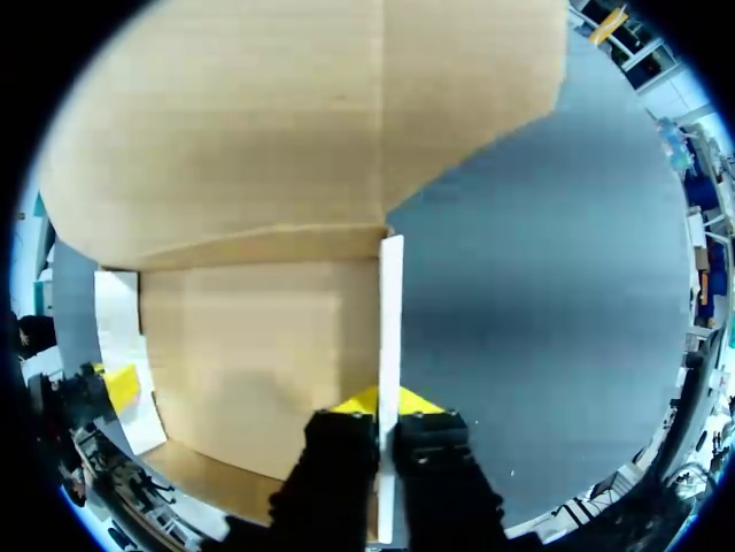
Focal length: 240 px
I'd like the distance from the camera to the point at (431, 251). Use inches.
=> 4.3 in
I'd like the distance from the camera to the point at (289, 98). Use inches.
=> 4.1 in
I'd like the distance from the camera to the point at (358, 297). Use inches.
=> 4.1 in
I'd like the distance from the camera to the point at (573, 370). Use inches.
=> 4.5 in
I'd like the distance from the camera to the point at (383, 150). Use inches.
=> 4.3 in
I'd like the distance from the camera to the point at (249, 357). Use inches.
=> 4.2 in
